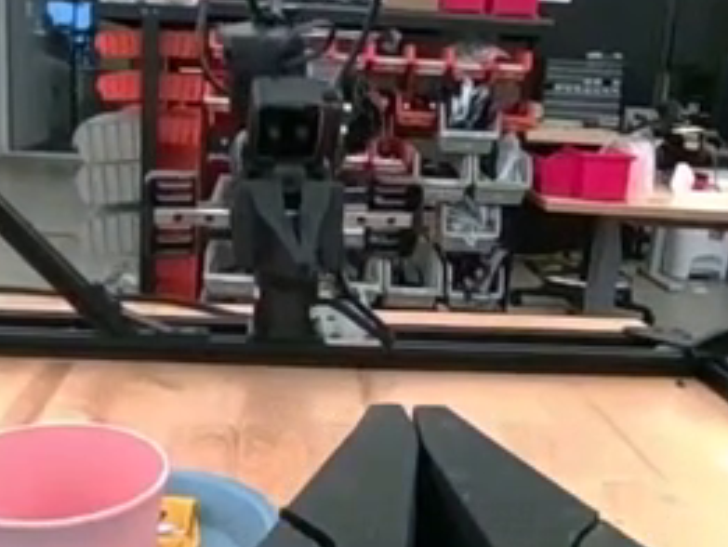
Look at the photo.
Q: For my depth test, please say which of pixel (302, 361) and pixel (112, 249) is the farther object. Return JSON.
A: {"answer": "pixel (112, 249)"}
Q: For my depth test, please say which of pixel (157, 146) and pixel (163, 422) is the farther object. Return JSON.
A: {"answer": "pixel (157, 146)"}
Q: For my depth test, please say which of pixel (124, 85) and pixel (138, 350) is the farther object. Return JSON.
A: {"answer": "pixel (124, 85)"}
